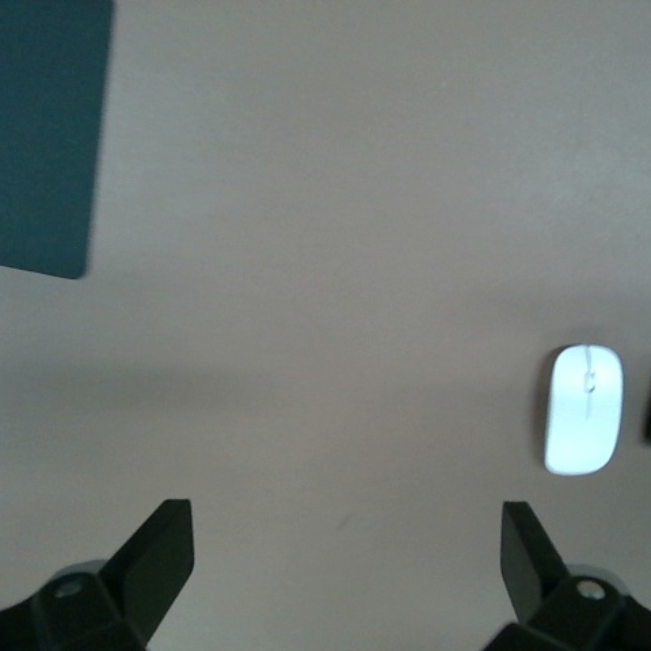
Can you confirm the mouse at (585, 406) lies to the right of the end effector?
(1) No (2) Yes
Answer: (2)
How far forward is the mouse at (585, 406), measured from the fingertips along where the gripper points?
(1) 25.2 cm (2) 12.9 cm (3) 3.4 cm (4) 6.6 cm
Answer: (1)
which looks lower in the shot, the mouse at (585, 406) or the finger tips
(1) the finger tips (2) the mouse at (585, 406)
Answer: (1)
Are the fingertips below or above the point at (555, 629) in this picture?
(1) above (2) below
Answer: (1)
